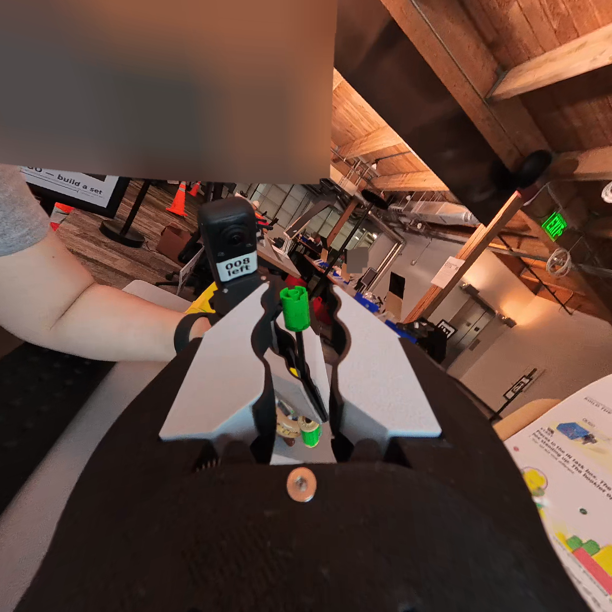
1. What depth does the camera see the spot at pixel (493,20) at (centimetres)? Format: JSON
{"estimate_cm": 224}
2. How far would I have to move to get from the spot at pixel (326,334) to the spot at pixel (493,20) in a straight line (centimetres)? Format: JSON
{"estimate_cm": 359}
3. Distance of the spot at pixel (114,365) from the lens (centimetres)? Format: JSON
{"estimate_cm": 40}
